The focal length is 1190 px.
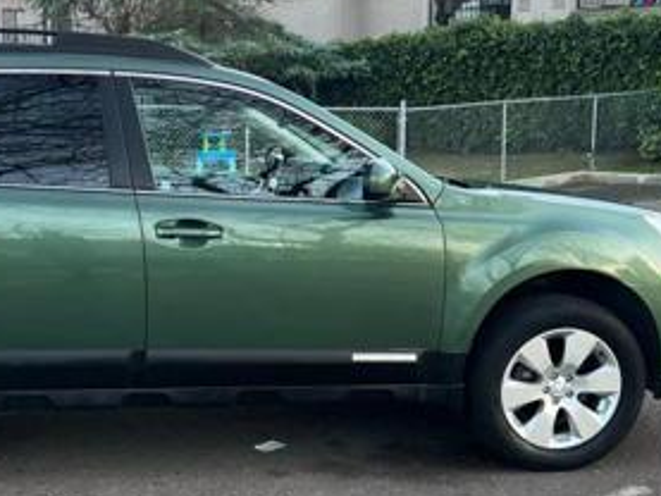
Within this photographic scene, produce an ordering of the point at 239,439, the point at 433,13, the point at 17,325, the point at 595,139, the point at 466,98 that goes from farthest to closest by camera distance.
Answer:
the point at 433,13, the point at 466,98, the point at 595,139, the point at 239,439, the point at 17,325

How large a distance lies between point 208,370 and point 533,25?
19.2 metres

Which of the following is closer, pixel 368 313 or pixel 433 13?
pixel 368 313

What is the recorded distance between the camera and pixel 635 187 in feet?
60.4

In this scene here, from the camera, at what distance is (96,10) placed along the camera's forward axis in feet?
74.3

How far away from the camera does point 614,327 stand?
5.23 metres

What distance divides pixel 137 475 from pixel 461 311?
1.57m

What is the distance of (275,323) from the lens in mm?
4958

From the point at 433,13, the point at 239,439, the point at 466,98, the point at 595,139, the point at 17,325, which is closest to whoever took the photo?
the point at 17,325

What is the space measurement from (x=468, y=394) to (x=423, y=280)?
0.55 metres

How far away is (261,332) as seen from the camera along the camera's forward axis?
16.2 ft

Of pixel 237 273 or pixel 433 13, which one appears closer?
pixel 237 273

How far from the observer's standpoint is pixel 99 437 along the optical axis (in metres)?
5.65

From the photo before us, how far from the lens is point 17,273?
15.4 ft

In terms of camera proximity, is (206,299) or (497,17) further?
(497,17)

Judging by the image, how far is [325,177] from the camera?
17.0 feet

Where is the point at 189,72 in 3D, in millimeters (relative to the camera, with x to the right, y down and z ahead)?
(-601, -741, 5090)

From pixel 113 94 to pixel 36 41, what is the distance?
0.51 metres

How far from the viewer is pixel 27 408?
191 inches

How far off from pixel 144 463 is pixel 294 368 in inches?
33.8

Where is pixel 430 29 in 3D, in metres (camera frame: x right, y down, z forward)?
(1.96, -4.33, 24.65)

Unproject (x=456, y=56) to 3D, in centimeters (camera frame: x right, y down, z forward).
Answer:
(240, -369, 2390)

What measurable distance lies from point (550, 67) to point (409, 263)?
60.5 ft
